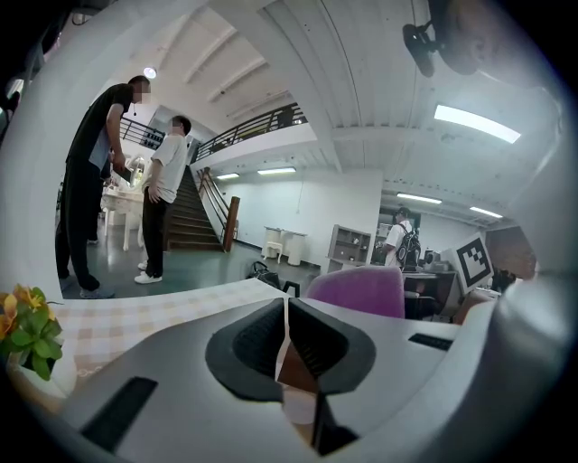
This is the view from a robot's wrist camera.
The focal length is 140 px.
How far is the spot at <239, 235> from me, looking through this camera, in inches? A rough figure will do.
About 177in from the camera.
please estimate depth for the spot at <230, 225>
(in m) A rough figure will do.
The depth is 2.88m.
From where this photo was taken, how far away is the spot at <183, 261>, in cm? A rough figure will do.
Roughly 169cm from the viewpoint.
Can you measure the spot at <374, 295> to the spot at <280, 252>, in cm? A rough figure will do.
That's roughly 290cm.
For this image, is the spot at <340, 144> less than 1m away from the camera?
no
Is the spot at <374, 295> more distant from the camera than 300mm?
no
